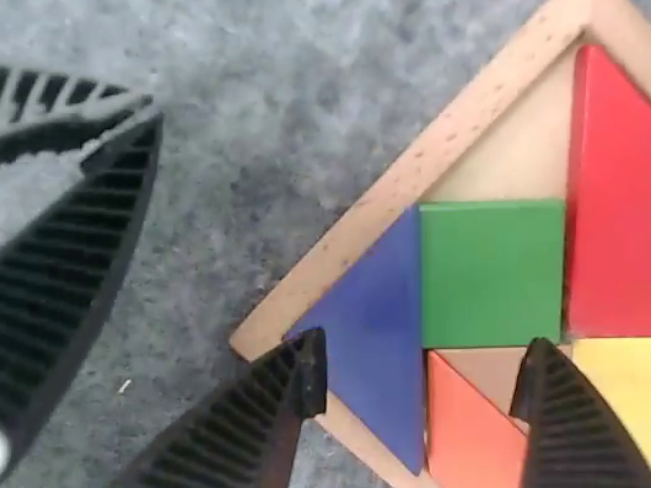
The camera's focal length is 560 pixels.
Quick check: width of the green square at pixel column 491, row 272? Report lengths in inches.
1.3
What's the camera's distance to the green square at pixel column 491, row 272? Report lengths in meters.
0.136
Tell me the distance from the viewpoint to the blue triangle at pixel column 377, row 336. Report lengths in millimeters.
139
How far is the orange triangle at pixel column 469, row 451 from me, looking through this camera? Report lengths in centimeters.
14.5
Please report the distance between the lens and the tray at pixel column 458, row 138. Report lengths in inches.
5.2
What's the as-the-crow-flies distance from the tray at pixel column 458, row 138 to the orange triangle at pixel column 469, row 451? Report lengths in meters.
0.080
